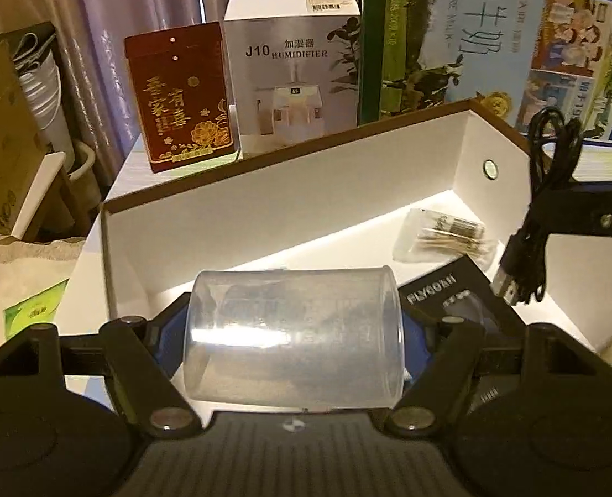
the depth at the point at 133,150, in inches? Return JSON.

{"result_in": 19.3}

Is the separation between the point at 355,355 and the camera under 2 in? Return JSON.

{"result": false}

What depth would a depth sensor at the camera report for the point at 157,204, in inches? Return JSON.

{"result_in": 11.3}

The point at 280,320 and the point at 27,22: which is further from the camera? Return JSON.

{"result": "point at 27,22"}

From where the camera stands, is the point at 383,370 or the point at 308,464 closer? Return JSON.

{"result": "point at 308,464"}

